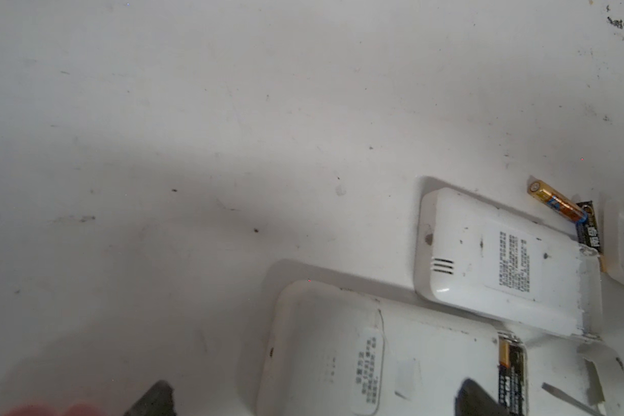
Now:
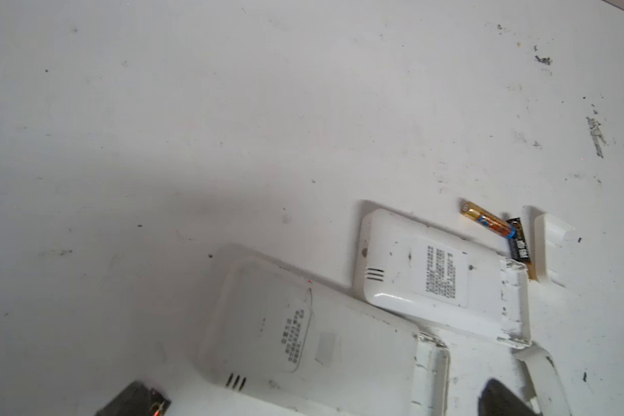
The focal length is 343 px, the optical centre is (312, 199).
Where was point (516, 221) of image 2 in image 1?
[588, 205]
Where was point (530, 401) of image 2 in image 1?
[597, 406]
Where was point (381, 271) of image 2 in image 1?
[450, 262]
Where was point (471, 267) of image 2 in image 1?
[545, 255]
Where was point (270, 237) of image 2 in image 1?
[323, 211]
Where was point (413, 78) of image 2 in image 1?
[480, 33]
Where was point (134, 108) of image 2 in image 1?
[165, 45]
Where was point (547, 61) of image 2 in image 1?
[619, 24]
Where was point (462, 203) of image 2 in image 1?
[530, 181]
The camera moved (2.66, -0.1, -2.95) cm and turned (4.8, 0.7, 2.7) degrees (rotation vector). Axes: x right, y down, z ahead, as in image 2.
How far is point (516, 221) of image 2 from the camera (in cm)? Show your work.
Same point in image 1: (588, 205)
Lens distortion: small
With the camera's turn undone = (588, 205) rotated by (-4.8, -0.7, -2.7) degrees = (583, 221)
Parallax in x = 583 - 516 = 67 px
Pixels from centre = 583 - 312 = 271 px
Depth = (focal length * move right - pixels from centre * move ahead) / parallax = (343 * 2.66 - 271 * (-2.95)) / 67 = (912.38 - (-799.45)) / 67 = 1711.83 / 67 = 25.5 cm
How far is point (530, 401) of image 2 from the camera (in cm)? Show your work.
Same point in image 1: (597, 406)
Lens distortion: small, but non-square pixels can throw off triangulation
Depth ~ 21.7 cm
